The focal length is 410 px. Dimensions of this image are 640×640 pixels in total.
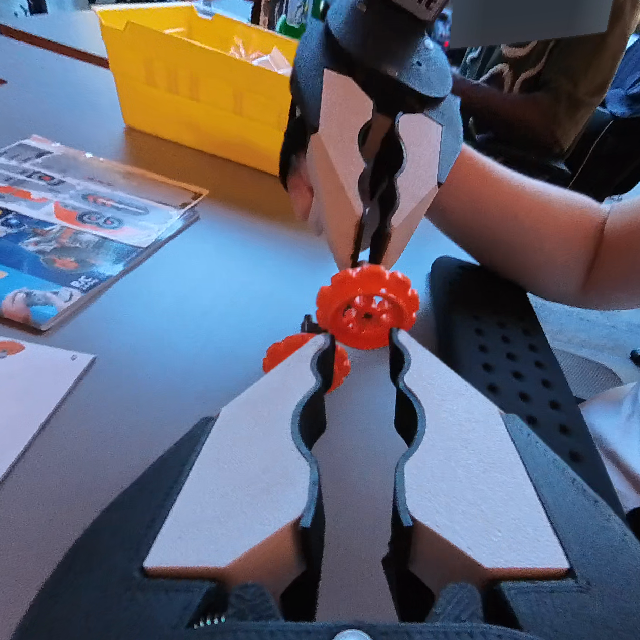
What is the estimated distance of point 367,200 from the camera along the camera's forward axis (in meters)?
0.257

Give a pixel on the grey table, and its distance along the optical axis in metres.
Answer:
(194,307), 0.304 metres

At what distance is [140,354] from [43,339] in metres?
0.052

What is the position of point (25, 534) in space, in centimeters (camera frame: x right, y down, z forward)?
(-11.9, 8.9, 17.2)

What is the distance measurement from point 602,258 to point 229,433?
366 millimetres

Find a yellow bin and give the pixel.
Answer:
(194, 97)

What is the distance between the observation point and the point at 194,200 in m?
0.423

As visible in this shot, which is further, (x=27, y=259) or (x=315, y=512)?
(x=27, y=259)

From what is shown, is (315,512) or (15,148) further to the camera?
(15,148)

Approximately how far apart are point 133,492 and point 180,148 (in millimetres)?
499

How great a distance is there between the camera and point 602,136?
1032mm

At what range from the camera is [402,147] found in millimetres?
203

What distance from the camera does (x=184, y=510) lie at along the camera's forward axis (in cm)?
7.2

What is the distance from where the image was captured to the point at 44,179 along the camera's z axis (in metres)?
0.390

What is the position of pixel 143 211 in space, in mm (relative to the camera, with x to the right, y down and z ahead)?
(-145, -87, 384)

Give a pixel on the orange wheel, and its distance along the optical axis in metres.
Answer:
(368, 307), 0.153 metres

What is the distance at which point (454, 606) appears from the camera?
0.167 feet

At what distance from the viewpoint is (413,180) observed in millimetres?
196

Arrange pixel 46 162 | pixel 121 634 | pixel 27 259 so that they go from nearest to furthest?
pixel 121 634 → pixel 27 259 → pixel 46 162

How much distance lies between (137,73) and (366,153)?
35.1 centimetres
